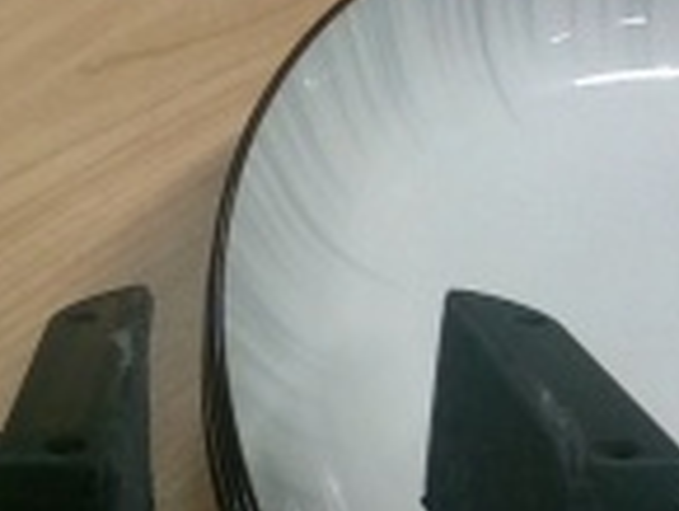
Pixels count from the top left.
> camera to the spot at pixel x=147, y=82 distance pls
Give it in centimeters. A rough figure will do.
Roughly 21 centimeters.
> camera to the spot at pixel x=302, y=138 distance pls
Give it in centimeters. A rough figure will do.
Roughly 15 centimeters.
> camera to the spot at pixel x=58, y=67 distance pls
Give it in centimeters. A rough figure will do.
Roughly 21 centimeters.
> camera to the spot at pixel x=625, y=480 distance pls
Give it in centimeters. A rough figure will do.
Roughly 8 centimeters.
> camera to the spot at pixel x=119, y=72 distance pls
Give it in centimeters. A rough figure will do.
Roughly 21 centimeters.
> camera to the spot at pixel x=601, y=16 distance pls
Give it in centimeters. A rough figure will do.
Roughly 19 centimeters.
